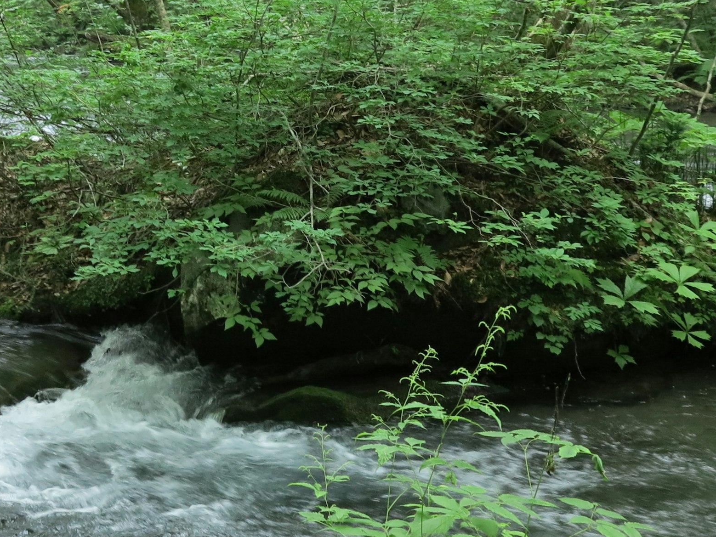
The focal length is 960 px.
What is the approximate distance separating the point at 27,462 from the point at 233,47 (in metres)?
3.16

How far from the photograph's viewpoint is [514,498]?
3.00 m

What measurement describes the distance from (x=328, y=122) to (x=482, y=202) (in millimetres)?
1276

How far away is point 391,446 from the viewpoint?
126 inches

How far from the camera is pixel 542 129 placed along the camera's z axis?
7.00 m

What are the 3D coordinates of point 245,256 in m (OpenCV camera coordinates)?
(-0.73, -0.09, 6.14)

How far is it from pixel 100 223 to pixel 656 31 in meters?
4.51

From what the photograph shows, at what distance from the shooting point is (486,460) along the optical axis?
20.2 feet

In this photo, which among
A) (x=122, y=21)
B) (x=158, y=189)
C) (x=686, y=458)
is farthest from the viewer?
(x=122, y=21)

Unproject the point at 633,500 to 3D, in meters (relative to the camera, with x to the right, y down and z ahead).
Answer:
(1.51, 1.25, 5.61)

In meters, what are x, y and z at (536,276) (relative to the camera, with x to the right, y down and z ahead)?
(1.21, 0.03, 6.72)

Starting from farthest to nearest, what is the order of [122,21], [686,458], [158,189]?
[122,21] → [158,189] → [686,458]

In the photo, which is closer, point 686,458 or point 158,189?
point 686,458

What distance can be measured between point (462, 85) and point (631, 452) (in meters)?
2.73

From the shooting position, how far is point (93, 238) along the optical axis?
266 inches

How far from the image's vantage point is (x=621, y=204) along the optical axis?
711cm

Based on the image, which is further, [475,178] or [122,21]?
[122,21]

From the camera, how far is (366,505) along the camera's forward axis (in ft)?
18.2

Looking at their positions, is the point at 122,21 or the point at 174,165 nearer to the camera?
the point at 174,165

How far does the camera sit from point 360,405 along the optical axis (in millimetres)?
6742

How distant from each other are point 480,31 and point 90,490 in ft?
13.5

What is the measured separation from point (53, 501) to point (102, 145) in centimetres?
279

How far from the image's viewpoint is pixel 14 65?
849cm
